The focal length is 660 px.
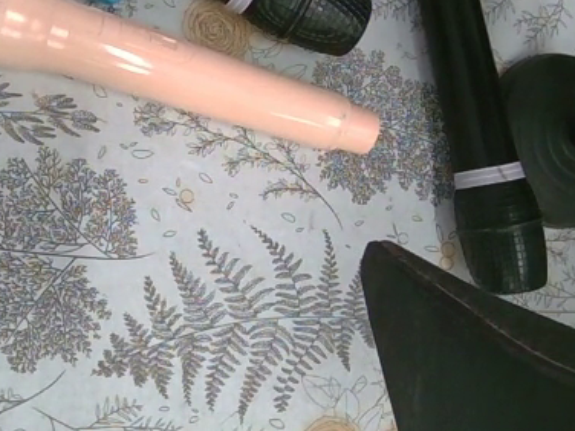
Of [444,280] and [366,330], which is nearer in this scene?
[444,280]

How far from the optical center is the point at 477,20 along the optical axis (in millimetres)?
383

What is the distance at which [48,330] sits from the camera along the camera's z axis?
12.10 inches

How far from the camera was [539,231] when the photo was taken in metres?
0.39

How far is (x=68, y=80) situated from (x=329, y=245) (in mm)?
167

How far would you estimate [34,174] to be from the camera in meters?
0.31

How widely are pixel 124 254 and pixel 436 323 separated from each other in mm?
235

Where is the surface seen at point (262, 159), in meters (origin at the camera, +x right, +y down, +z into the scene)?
(-0.015, -0.030, 0.357)

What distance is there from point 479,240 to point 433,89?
0.09 meters

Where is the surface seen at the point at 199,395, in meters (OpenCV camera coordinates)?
(-0.046, 0.091, 0.339)

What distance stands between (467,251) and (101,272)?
0.20 meters

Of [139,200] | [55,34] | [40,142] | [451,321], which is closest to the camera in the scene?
[451,321]

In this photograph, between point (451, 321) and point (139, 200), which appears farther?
point (139, 200)

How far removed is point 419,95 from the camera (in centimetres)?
40.2

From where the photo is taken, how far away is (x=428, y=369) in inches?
4.64

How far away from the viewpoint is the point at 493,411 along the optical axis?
9.6cm

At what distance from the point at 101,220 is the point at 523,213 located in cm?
22.7

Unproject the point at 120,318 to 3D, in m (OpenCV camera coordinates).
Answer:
(-0.084, 0.051, 0.323)

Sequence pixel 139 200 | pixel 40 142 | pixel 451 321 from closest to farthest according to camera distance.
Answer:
1. pixel 451 321
2. pixel 40 142
3. pixel 139 200

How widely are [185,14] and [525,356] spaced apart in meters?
0.29

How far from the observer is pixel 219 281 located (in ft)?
1.13

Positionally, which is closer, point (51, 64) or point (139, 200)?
point (51, 64)

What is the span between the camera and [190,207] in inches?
13.37
